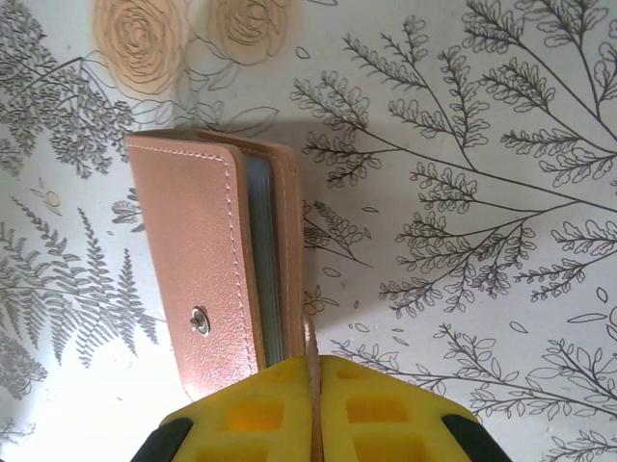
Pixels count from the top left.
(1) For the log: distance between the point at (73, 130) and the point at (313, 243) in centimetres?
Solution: 10.9 cm.
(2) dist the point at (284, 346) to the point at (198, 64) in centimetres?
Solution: 9.4 cm.
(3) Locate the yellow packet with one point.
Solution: I can't answer that: there isn't a yellow packet in the photo.
